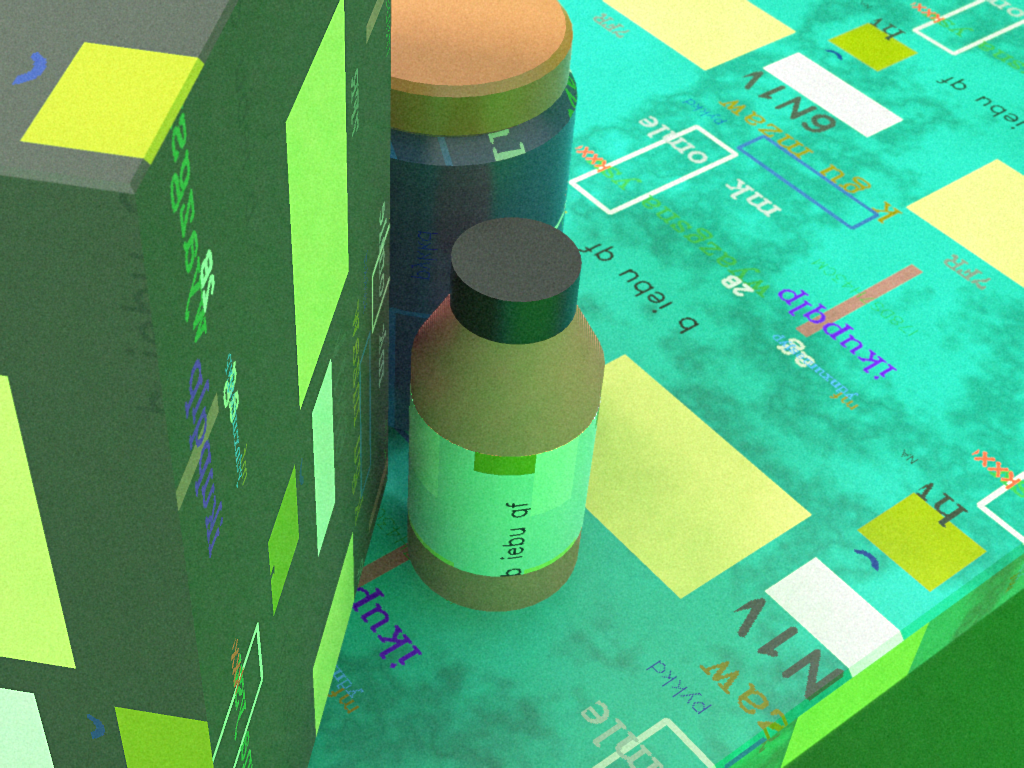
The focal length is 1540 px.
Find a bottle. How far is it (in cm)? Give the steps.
Location: (503, 420)
Endpoints: (410, 411), (597, 417)
Apparent size = √((597 − 410)² + (417 − 411)²) = 187 px
Physical size ≈ 4.5 cm
Distance from the camera = focal length × physical size / apparent size = 1540 × 4.5 / 187 = 37.1 cm
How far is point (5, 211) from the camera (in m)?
0.183
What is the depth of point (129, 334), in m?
0.194
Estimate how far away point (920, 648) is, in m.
0.425
